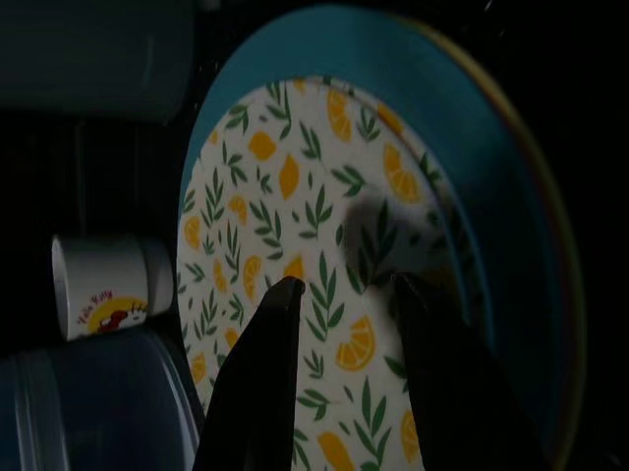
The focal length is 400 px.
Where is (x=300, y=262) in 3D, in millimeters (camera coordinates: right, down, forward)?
(-7, 12, 162)

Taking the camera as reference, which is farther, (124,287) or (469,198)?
(124,287)

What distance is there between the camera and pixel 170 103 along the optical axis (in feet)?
0.97

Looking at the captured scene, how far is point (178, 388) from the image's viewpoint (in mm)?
303

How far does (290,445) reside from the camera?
78mm

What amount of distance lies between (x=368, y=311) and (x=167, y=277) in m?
0.26

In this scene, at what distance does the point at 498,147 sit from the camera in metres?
0.09

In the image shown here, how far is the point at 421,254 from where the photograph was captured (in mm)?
115

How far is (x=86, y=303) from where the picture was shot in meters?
0.31

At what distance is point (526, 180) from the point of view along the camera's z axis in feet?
0.30

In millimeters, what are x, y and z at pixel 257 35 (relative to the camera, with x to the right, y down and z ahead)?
(-25, -82, 165)

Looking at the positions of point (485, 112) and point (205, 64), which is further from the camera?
point (205, 64)

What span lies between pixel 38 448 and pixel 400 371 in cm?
24.3

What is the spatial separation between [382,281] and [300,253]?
4.3cm

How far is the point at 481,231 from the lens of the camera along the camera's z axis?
0.322 feet

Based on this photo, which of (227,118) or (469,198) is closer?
(469,198)

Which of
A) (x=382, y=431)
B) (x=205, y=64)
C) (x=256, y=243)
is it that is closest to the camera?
(x=382, y=431)

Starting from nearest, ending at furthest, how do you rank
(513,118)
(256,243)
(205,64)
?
(513,118) → (256,243) → (205,64)

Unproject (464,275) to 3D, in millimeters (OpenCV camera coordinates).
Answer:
(38, 11, 102)

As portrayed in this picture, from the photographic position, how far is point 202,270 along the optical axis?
229 mm

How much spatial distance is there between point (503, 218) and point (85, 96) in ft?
0.90

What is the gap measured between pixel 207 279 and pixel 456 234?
0.520 ft

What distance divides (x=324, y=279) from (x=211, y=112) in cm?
11.2
